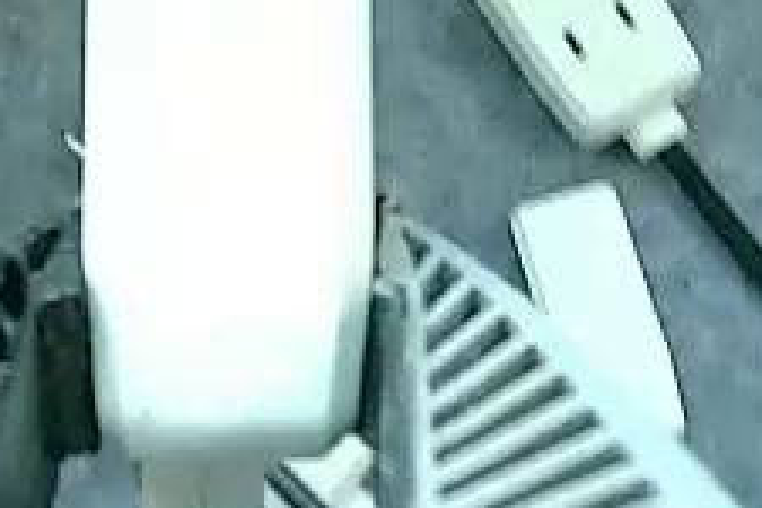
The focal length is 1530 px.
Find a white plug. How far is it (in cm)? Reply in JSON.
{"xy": [231, 120], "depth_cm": 11.5}
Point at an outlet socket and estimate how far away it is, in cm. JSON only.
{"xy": [577, 18], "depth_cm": 31.1}
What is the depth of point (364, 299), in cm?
11.6
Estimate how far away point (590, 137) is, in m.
0.308
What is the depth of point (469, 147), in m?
0.327
